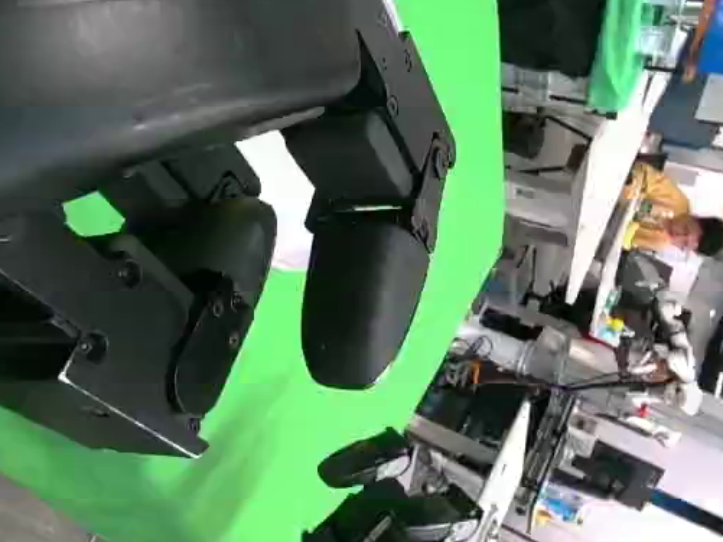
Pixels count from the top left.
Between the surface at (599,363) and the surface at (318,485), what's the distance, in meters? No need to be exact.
approx 2.49 meters
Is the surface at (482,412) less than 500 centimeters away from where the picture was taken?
Yes.
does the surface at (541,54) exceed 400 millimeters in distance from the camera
Yes.
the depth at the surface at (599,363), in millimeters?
2741 millimeters.
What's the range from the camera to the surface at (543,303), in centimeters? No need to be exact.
I'd say 317 centimeters.
